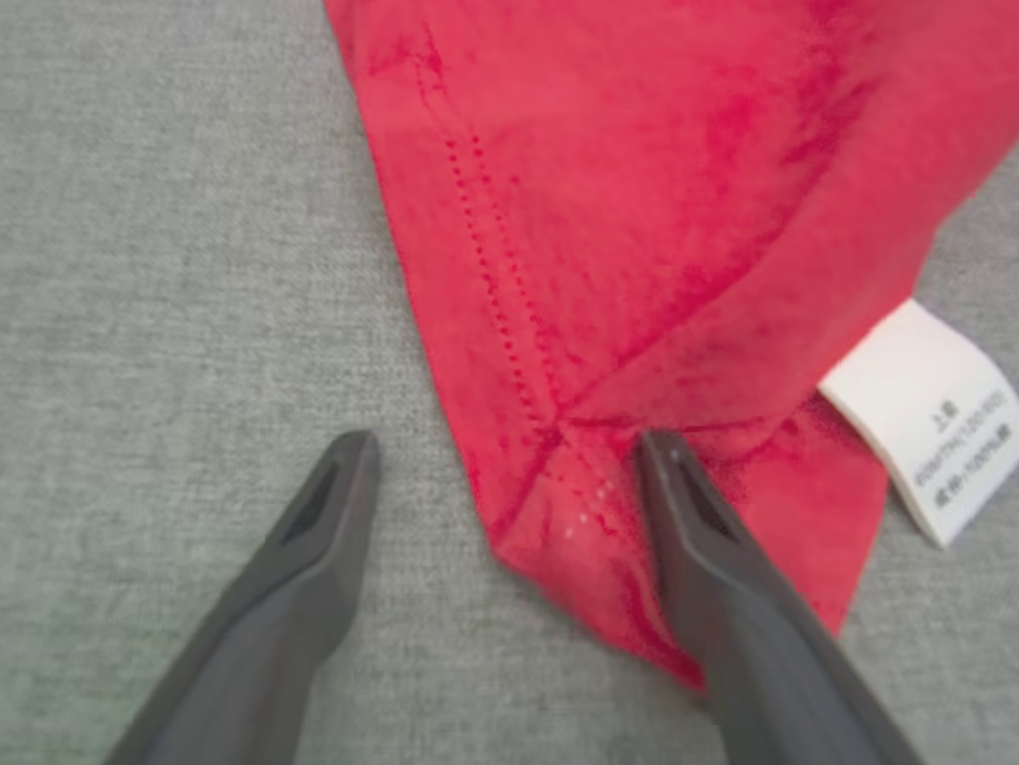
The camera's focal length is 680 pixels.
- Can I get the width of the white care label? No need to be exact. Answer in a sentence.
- The real-world width of the white care label is close to 32 mm.
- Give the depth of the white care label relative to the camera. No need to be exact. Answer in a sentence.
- The white care label lies at roughly 104 mm from the camera.
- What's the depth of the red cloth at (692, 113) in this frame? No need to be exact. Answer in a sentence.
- The depth of the red cloth at (692, 113) is 133 mm.
